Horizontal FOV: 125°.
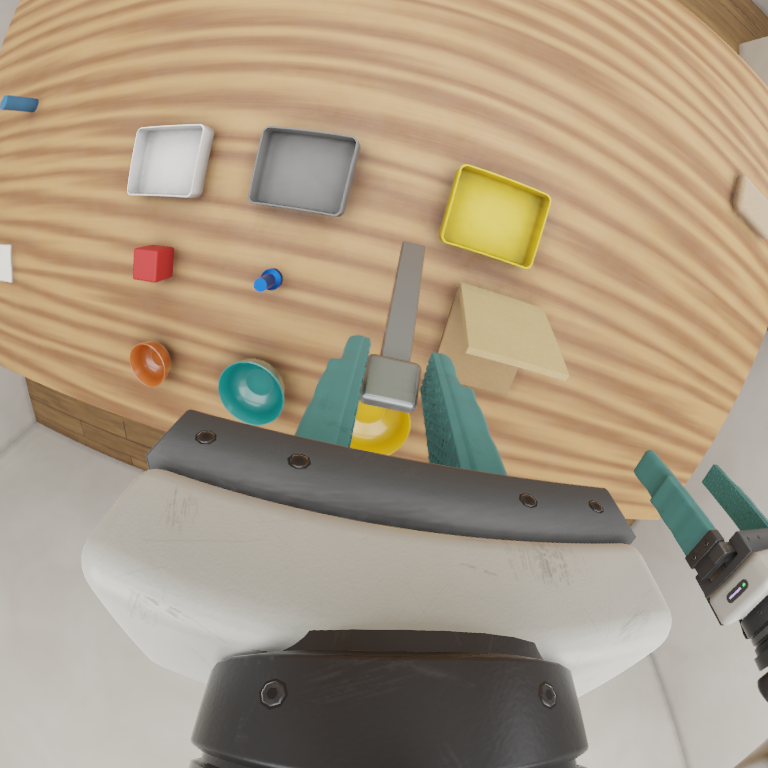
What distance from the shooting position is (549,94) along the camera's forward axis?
1.116ft

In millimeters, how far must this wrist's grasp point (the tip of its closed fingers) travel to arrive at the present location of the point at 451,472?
114

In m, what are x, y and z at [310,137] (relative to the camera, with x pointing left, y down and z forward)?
(0.098, -0.330, 0.385)

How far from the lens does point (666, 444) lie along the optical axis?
592 mm

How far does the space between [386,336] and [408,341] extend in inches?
0.52

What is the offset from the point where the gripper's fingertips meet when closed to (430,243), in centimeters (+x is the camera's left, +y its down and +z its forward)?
(-5.7, -18.2, 26.7)

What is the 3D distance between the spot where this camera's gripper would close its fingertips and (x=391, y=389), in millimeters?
13

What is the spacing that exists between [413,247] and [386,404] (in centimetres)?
12.8

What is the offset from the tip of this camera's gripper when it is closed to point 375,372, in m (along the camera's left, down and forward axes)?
(0.011, 0.004, 0.006)

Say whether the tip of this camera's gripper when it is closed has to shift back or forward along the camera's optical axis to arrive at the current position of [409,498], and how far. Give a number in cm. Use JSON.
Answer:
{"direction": "back", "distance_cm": 12.0}

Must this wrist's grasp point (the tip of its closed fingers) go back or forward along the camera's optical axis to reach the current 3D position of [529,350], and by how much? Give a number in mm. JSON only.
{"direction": "forward", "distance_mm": 198}

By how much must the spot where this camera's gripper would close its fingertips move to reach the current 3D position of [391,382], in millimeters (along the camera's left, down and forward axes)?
(2, 9, 4)

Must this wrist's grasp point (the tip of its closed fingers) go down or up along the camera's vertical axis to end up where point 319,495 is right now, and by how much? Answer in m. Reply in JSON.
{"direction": "down", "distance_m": 0.030}

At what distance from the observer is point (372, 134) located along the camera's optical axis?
0.387 meters

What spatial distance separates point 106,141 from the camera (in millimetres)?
363

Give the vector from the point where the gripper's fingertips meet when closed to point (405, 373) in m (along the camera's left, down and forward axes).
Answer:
(-0.005, 0.004, 0.008)

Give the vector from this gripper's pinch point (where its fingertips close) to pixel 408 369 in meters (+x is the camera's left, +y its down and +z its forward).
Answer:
(-0.007, 0.002, 0.010)

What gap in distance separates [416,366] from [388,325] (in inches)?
1.27

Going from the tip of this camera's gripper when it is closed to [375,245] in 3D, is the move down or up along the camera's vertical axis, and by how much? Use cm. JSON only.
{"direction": "up", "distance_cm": 18.0}

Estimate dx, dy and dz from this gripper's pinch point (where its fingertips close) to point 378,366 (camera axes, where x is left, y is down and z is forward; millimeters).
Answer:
(10, 0, 8)
